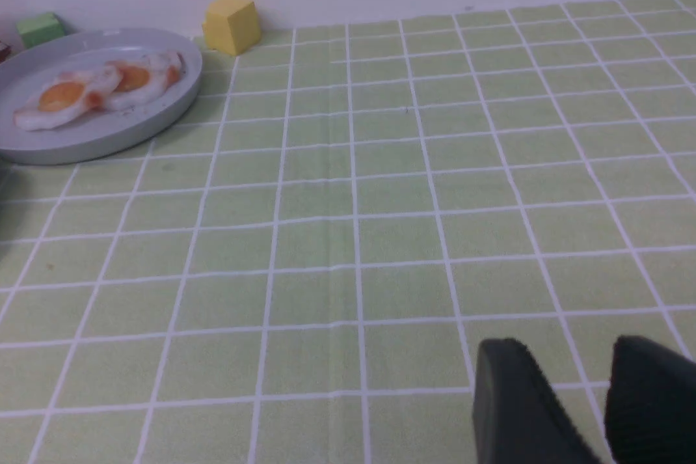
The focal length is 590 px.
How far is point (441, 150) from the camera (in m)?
0.390
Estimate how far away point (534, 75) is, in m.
0.449
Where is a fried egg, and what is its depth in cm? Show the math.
Position in the image: (78, 92)
Edge pixels: (14, 122), (119, 71)
Span in pixels = √((119 − 14)² + (122 − 71)²) = 117 px
Physical span ≈ 8.6 cm
Distance = focal length × physical span ÷ span in pixels = 590 × 8.6 ÷ 117 = 43.4 cm
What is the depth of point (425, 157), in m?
0.386
